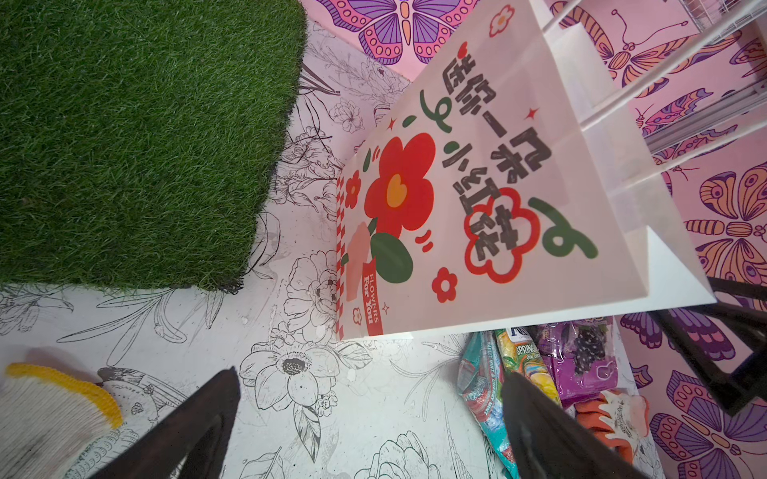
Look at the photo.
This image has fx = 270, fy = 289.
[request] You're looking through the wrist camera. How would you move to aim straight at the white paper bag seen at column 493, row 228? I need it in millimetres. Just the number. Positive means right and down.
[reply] (72, -21)
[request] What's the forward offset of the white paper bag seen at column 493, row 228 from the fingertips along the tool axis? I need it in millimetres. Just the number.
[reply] 78
